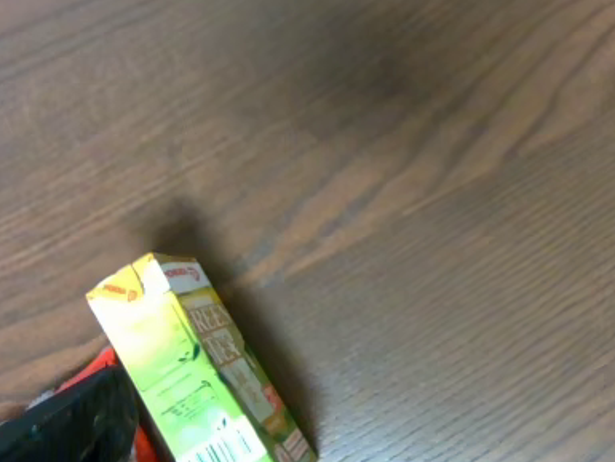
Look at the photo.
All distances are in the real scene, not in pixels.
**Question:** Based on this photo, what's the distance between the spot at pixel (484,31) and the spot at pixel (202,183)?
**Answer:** 0.192 meters.

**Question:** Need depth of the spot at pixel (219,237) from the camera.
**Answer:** 0.312 meters.

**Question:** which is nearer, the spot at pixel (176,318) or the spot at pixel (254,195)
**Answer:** The spot at pixel (176,318).

